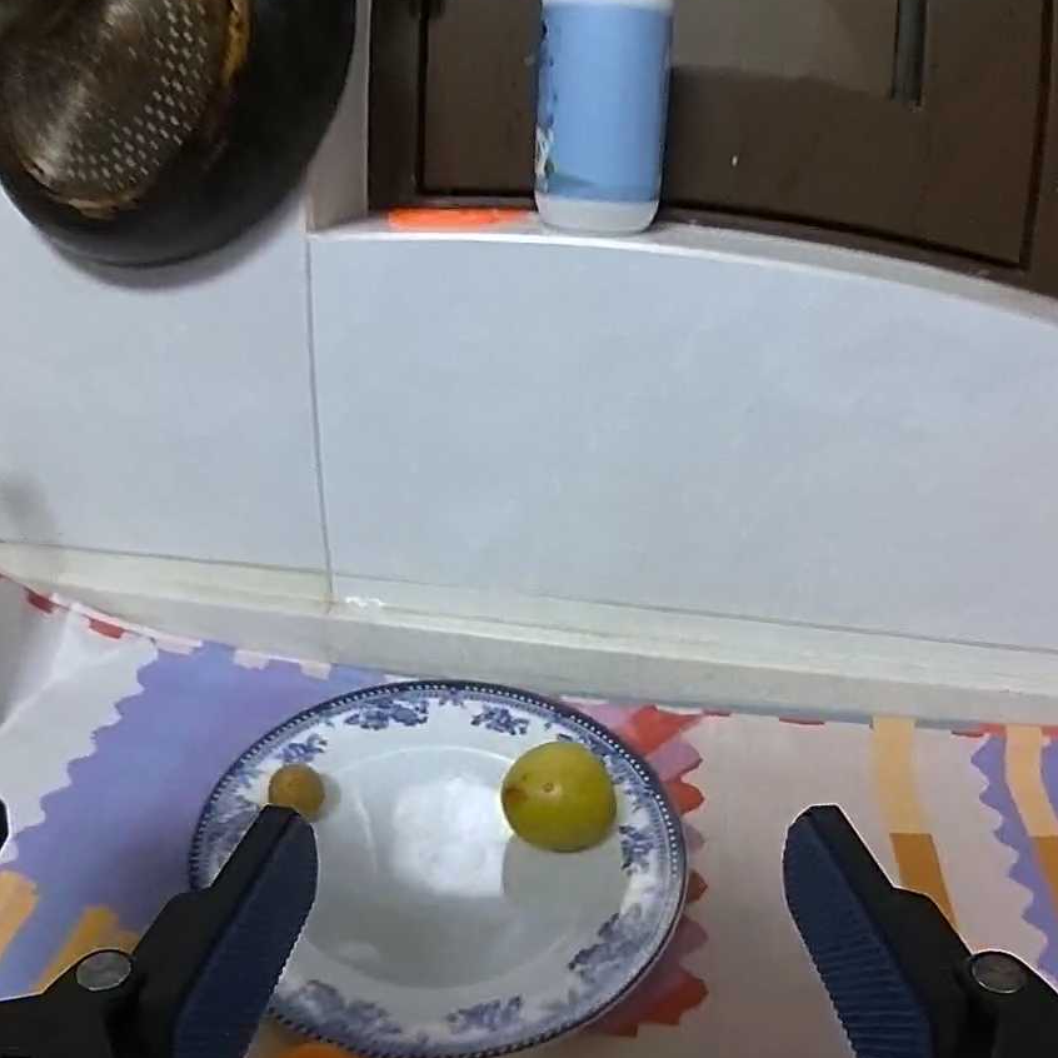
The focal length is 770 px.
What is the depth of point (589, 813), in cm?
31.4
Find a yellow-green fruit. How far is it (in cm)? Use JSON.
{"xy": [555, 794], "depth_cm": 31.3}
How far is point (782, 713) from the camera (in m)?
0.406
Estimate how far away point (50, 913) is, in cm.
27.3
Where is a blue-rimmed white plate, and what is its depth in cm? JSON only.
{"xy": [452, 942], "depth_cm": 28.9}
